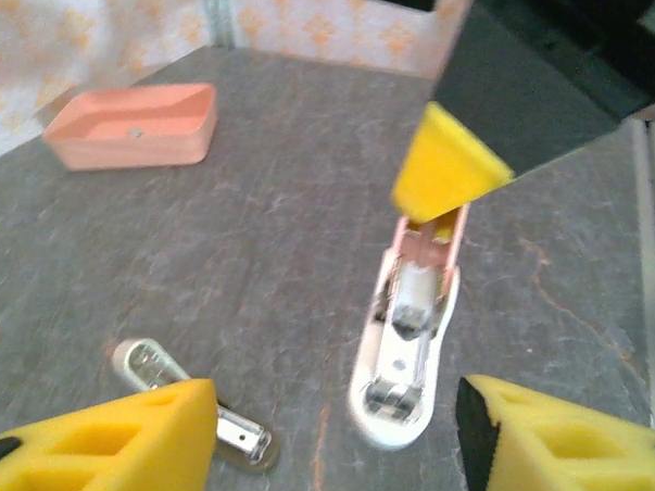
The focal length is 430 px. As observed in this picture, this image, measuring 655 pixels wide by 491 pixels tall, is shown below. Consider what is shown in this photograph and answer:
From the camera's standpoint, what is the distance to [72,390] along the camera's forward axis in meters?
0.30

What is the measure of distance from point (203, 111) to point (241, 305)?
33.6 centimetres

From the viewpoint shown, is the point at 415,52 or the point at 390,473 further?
the point at 415,52

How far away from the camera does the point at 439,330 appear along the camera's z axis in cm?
14.4

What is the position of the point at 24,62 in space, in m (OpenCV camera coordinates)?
(-0.378, -0.229, 0.526)

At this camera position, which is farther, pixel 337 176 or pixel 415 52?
pixel 415 52

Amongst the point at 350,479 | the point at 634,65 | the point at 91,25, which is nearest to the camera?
the point at 634,65

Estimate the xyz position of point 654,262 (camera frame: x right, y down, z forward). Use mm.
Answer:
(280, 14, 363)

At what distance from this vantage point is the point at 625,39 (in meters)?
0.12

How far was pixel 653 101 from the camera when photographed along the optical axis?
4.90 inches

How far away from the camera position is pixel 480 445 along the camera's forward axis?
0.262 feet

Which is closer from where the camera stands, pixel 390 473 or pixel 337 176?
pixel 390 473

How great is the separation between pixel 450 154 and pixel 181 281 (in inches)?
11.43

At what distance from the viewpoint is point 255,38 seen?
31.68 inches

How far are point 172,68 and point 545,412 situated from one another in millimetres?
784

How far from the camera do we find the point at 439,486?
245mm

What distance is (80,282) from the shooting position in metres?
0.37

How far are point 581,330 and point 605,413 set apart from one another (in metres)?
0.06

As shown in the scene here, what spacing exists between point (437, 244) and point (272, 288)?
0.22 metres

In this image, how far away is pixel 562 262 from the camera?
367 millimetres

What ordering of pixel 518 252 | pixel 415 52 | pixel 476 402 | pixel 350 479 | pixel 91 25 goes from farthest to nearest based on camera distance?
pixel 415 52, pixel 91 25, pixel 518 252, pixel 350 479, pixel 476 402

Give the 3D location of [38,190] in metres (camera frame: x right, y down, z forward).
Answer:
(-0.323, -0.061, 0.472)

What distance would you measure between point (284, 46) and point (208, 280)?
58.4cm
